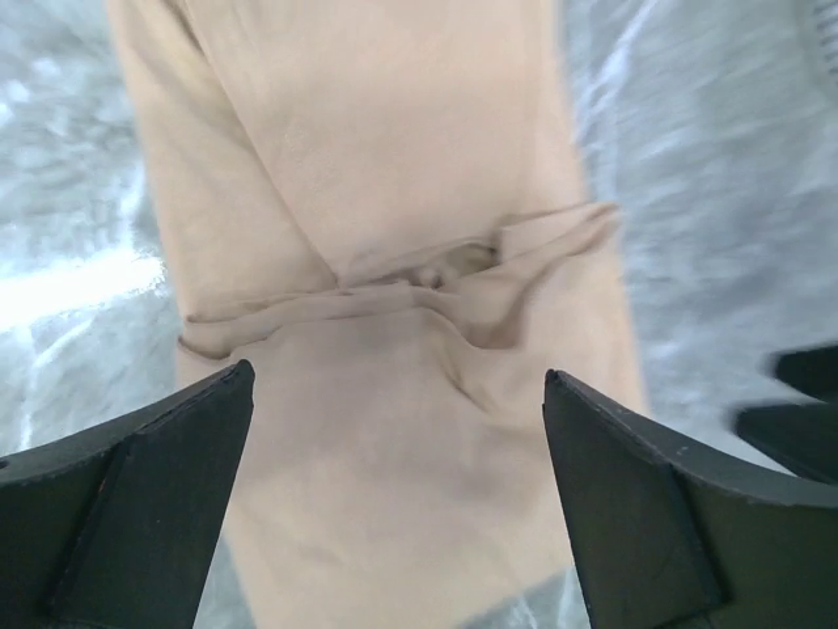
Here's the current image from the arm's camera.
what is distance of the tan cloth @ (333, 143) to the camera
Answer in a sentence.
By my estimate, the tan cloth @ (333, 143) is 25.3 cm from the camera.

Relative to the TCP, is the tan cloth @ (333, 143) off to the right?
no

